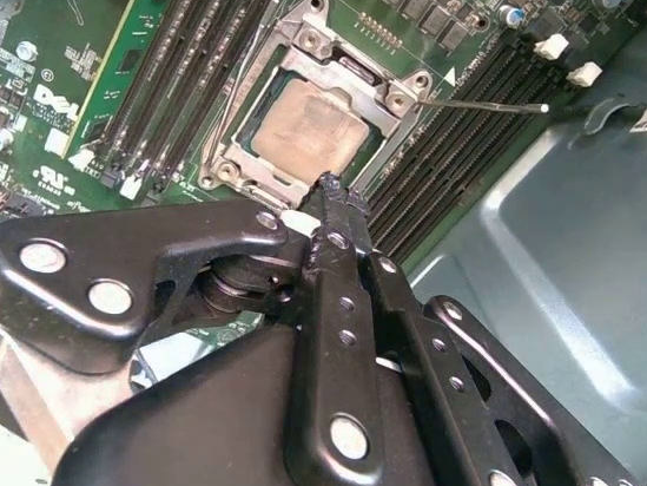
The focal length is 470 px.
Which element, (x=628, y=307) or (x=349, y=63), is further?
(x=349, y=63)

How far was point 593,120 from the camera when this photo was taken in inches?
7.89

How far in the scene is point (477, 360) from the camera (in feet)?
0.35

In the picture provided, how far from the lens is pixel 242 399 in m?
0.07

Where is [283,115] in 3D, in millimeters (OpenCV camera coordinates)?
(-18, -56, 203)

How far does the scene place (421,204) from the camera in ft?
0.78

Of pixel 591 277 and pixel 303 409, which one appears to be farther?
pixel 591 277

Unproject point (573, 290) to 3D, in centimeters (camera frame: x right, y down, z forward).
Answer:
(9.1, 1.7, 17.4)

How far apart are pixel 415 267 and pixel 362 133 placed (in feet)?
0.28

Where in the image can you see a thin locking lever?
[489, 106]

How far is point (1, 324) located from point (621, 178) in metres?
0.20

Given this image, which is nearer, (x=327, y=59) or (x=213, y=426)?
(x=213, y=426)

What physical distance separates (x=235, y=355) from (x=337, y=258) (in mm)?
46

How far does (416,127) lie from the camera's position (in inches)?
8.55

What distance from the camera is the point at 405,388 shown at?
3.50 inches

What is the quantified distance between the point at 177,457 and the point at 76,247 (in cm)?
3.7

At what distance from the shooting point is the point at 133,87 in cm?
19.5

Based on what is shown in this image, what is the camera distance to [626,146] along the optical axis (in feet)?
0.61
